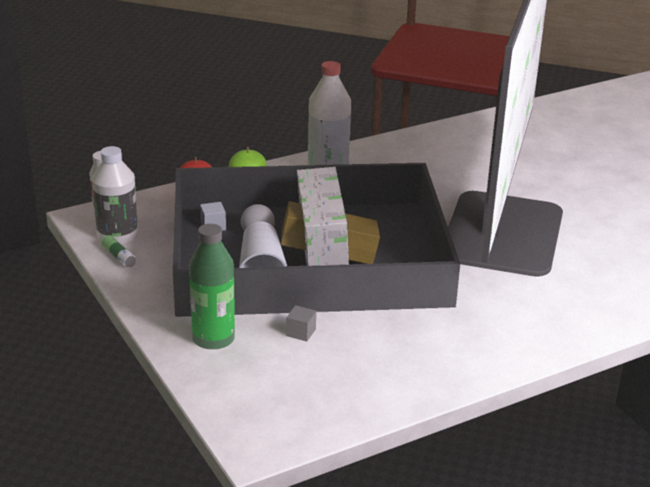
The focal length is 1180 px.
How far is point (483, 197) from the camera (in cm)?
194.0
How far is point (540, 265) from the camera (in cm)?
177.1
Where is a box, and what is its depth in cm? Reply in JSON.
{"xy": [322, 217], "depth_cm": 169.2}
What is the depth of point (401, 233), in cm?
185.2
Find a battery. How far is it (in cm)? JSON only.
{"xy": [119, 251], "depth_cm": 175.8}
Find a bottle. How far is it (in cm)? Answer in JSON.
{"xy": [114, 198], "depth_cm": 176.6}
